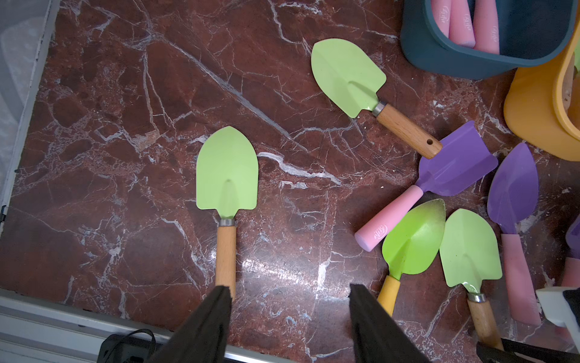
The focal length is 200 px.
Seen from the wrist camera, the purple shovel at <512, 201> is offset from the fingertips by twelve inches to the right.
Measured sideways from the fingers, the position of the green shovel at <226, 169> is three inches to the left.
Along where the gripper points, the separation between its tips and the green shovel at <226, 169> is seven inches.
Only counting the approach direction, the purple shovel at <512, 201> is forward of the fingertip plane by seven inches.
